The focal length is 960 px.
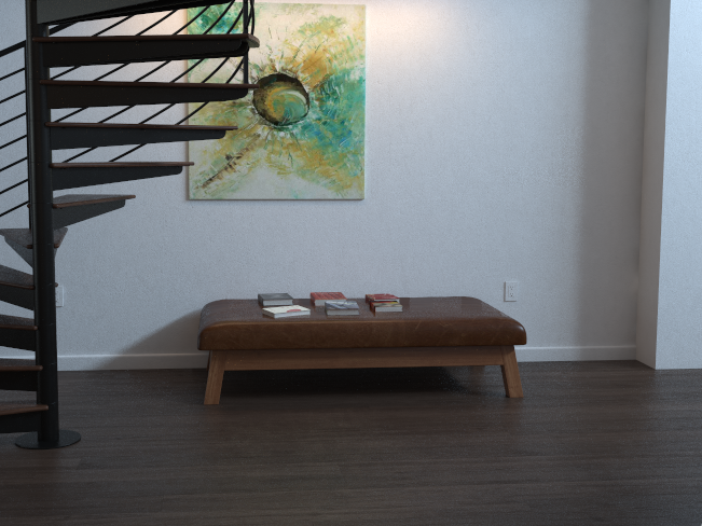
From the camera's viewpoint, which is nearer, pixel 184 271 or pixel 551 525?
pixel 551 525

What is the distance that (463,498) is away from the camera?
379cm

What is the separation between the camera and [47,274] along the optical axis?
171 inches

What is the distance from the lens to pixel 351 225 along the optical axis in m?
6.04

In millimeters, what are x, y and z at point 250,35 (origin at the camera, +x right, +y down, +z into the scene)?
(-431, -980, 4089)

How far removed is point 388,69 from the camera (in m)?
5.96

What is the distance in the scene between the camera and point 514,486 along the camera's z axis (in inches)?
155

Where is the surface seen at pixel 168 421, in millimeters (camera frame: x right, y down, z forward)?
(-919, 801, 4805)

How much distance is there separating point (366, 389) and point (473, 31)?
2.34 metres

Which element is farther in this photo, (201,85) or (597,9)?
(597,9)

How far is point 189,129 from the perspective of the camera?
15.5 feet

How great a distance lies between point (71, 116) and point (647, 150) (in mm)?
3621

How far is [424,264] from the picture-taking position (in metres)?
6.13

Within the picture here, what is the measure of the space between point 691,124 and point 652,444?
91.4 inches

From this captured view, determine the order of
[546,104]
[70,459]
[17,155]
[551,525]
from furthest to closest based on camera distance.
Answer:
1. [546,104]
2. [17,155]
3. [70,459]
4. [551,525]

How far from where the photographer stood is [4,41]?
5638 millimetres

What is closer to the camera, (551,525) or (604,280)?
(551,525)

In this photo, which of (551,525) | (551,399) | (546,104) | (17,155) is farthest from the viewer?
(546,104)

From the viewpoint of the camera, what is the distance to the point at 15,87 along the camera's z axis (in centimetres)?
568

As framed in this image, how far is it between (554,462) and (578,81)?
2833 millimetres

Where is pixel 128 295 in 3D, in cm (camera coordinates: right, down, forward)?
(-138, 20, 591)

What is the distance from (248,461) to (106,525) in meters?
0.86

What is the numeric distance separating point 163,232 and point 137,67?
3.33ft
